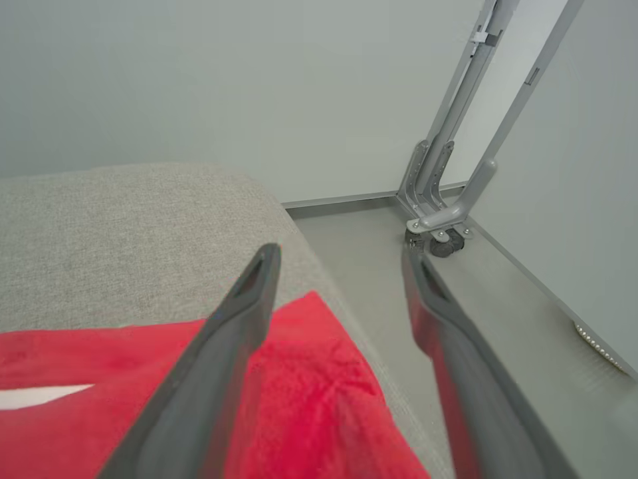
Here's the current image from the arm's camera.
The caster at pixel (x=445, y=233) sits 755 mm from the camera.
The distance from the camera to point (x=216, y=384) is 68 mm.
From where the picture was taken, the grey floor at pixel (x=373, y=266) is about 709 mm away.
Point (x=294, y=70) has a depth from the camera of 586 mm.
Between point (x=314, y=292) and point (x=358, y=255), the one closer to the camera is point (x=314, y=292).
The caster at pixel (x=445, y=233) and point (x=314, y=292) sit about 585 mm from each other.
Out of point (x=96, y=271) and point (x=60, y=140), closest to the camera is point (x=96, y=271).
